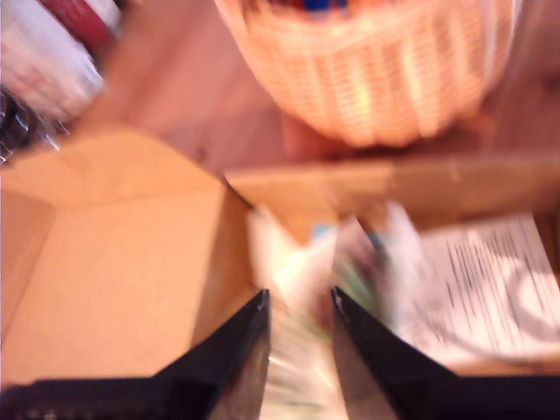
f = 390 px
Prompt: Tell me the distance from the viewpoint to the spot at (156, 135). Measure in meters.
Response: The spot at (156, 135) sits about 0.413 m away.

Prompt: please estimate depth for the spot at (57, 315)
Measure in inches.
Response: Close to 11.0 in.

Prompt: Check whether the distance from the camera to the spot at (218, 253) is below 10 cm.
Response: nope

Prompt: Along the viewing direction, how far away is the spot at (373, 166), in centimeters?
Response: 23.1 cm from the camera.

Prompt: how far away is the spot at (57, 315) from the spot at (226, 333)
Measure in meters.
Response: 0.236 m

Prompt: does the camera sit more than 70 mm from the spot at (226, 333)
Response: yep

